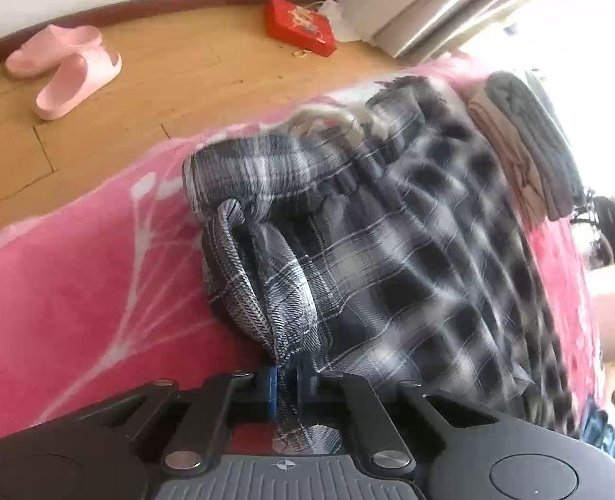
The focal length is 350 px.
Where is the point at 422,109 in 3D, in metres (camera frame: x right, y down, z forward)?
(0.112, -0.136, 0.305)

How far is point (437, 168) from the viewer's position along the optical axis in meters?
0.297

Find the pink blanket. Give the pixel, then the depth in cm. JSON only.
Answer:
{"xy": [52, 305], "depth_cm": 12.4}

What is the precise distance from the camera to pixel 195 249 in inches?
6.57

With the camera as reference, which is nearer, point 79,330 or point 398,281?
point 79,330

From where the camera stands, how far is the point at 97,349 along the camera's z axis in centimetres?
12.7

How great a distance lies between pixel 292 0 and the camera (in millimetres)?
1089

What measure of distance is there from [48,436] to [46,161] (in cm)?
68.7

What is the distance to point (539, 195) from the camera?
17.66 inches

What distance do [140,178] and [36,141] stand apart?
591mm

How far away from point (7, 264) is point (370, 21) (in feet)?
4.999

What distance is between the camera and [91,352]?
125mm

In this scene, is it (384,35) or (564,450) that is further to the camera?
(384,35)

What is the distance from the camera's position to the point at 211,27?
0.859 meters

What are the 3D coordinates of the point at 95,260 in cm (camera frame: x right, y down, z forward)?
(-9.9, 0.4, 14.2)

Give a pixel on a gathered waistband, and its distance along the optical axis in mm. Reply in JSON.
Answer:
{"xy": [333, 173], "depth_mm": 207}

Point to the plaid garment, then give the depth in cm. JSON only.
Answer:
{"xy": [404, 267], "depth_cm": 21.4}

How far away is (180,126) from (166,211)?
64.5 cm

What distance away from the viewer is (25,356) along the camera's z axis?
0.109 metres

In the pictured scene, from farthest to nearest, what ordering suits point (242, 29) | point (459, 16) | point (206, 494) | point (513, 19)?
1. point (513, 19)
2. point (459, 16)
3. point (242, 29)
4. point (206, 494)
